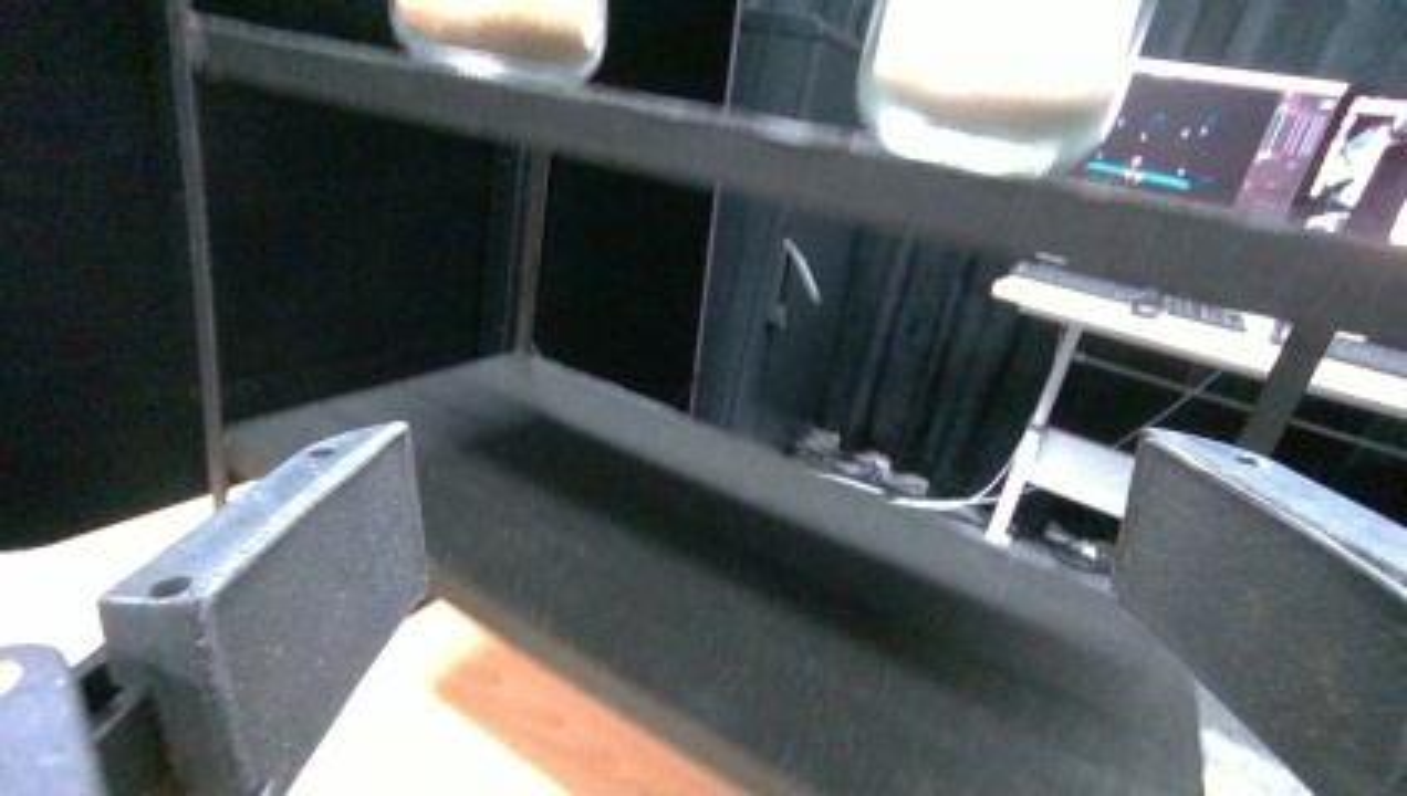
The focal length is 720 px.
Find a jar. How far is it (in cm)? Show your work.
Position in the image: (506, 41)
Opposite edges: (399, 43), (605, 43)
Size in the image = 605 − 399 = 206 px
True size ≈ 5.9 cm
Distance from the camera = focal length × true size / size in the image = 720 × 5.9 / 206 = 20.6 cm
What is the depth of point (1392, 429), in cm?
128.3
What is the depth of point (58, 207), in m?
0.815
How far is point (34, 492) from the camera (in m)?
0.899
